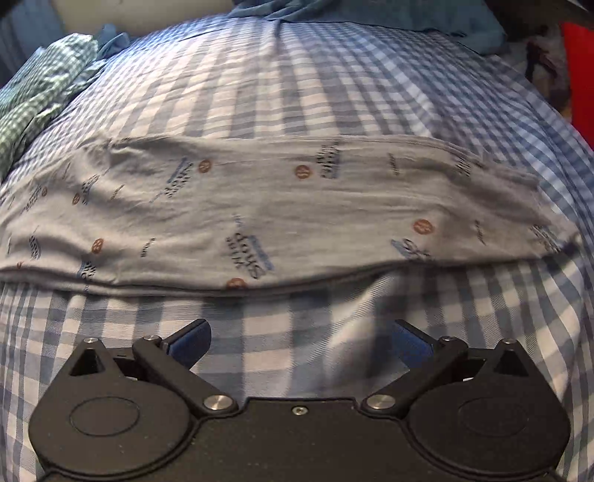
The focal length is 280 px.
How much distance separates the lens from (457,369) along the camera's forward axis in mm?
75

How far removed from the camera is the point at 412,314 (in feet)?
0.579

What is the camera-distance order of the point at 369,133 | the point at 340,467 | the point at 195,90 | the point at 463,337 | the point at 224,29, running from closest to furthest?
the point at 340,467 → the point at 463,337 → the point at 369,133 → the point at 195,90 → the point at 224,29

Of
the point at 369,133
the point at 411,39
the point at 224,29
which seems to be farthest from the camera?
the point at 224,29

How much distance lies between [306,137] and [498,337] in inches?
10.02

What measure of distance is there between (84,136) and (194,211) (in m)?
0.356

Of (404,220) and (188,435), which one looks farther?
(404,220)

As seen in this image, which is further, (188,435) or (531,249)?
(531,249)

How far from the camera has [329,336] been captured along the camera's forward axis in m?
0.179

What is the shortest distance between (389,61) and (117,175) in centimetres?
45.7

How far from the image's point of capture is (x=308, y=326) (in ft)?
0.600

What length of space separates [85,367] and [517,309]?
27.2 centimetres

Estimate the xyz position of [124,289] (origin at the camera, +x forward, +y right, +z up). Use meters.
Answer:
(0.197, -0.147, -0.028)

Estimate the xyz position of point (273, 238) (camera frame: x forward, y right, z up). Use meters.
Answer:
(0.216, -0.021, 0.014)

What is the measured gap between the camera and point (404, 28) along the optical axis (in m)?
0.548

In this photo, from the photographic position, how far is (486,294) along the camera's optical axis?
0.183 meters

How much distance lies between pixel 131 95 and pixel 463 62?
0.726m

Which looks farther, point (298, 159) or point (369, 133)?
point (369, 133)

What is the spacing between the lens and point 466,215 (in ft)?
0.684

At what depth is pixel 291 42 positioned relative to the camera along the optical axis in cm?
46.2

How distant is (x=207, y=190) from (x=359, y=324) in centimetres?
18.0

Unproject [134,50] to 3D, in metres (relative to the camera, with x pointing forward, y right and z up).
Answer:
(0.629, -0.575, 0.712)

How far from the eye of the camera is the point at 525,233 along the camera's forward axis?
0.676 ft
